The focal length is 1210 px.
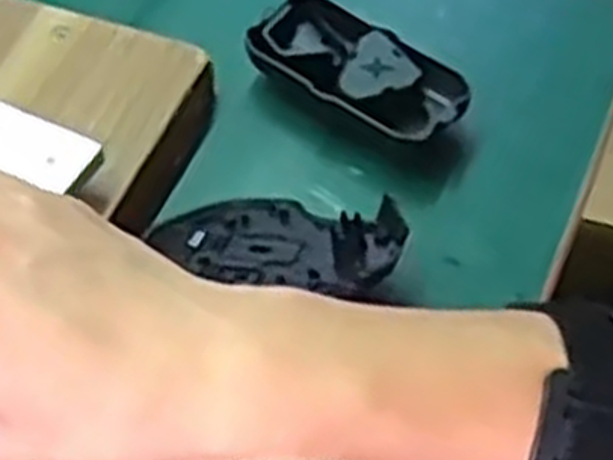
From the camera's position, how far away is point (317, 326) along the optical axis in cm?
35.2

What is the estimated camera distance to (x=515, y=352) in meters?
0.354

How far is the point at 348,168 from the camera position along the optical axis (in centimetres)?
57.6

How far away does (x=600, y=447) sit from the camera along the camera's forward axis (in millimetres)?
343

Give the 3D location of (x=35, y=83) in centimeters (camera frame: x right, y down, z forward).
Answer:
(-13.0, -7.0, 57.4)

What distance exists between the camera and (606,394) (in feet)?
1.132

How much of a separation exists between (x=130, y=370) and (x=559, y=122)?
322 millimetres

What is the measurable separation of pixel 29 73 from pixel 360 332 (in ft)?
0.949

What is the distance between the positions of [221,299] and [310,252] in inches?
5.82

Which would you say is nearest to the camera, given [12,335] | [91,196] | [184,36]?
[12,335]

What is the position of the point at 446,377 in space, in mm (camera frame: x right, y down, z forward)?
(39, 42, 345)

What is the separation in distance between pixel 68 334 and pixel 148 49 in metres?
0.267

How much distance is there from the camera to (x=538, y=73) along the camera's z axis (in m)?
0.603

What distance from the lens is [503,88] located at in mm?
594

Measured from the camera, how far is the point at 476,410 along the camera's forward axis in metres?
0.346

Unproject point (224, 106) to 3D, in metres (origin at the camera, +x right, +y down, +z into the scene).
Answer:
(-0.041, -0.061, 0.599)

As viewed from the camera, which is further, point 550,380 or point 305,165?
point 305,165

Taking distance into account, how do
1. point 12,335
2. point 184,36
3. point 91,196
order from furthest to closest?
point 184,36 → point 91,196 → point 12,335

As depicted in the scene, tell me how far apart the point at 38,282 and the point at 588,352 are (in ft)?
0.527

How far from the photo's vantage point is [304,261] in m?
0.504

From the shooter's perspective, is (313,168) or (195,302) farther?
(313,168)

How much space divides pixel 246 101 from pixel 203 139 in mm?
34

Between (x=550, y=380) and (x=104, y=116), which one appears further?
(x=104, y=116)
